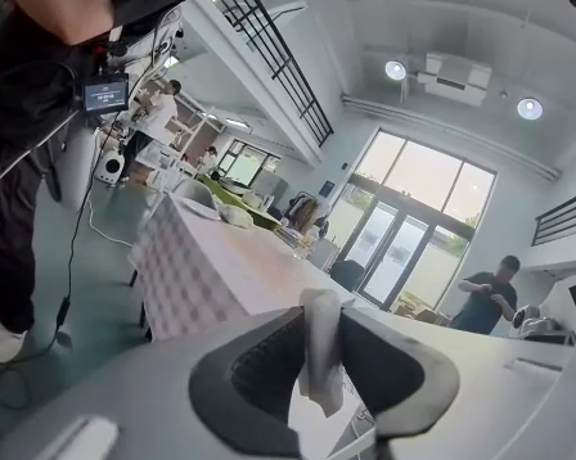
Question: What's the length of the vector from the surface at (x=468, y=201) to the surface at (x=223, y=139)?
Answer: 7.73 m

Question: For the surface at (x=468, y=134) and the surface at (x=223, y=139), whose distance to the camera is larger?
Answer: the surface at (x=223, y=139)

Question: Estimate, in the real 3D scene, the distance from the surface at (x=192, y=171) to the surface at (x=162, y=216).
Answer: 4.52 m

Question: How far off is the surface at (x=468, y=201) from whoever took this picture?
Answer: 3.37 m

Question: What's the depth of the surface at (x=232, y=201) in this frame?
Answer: 2.01 m

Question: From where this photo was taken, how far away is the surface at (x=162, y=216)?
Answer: 0.70 m

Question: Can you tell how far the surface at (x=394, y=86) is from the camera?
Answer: 4.14 m

